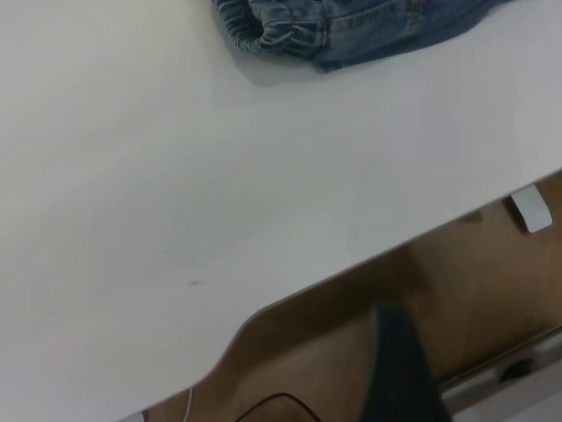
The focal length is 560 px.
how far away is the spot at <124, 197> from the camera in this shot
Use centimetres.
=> 41 centimetres
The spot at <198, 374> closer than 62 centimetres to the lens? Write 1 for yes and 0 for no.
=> 1
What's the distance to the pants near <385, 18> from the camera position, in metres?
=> 0.44 metres
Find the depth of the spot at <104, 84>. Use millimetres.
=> 443 millimetres
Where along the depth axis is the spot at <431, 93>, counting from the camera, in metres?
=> 0.43 metres
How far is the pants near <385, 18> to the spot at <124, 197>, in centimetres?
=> 24 centimetres
